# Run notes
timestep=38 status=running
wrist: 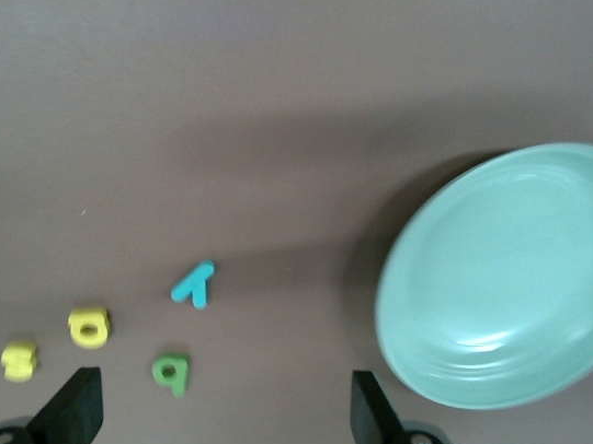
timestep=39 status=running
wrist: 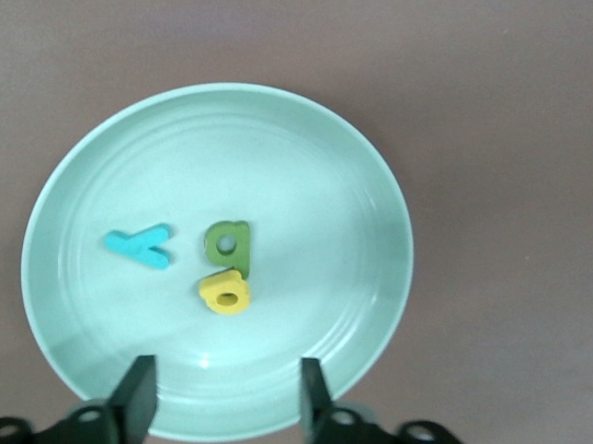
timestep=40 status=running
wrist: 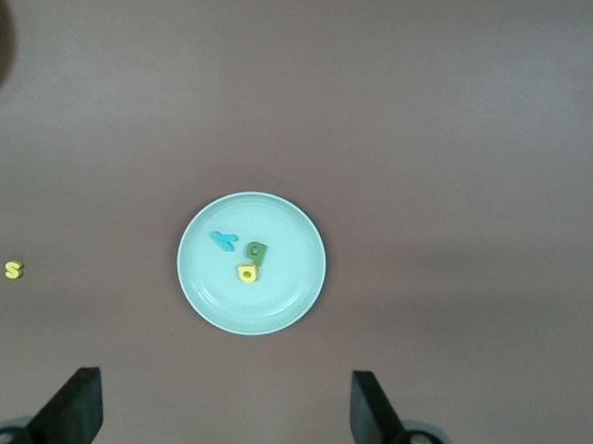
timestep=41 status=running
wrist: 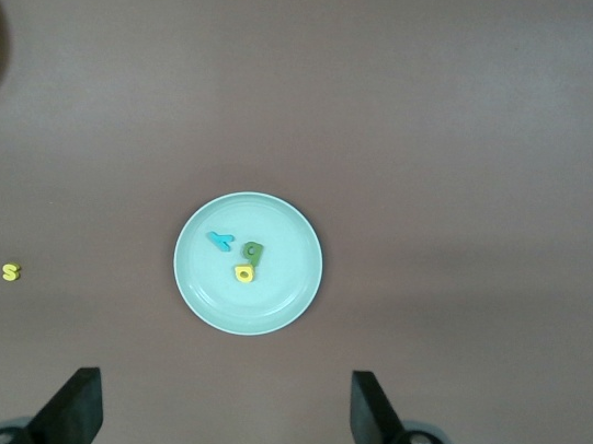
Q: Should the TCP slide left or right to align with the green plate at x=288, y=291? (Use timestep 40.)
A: right
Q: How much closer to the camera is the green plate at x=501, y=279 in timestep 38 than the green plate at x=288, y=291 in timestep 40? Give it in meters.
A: 0.289 metres
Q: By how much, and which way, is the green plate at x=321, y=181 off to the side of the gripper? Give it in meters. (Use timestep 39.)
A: right: 0.045 metres
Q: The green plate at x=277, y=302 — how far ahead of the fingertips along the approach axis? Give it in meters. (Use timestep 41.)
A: approximately 0.420 metres
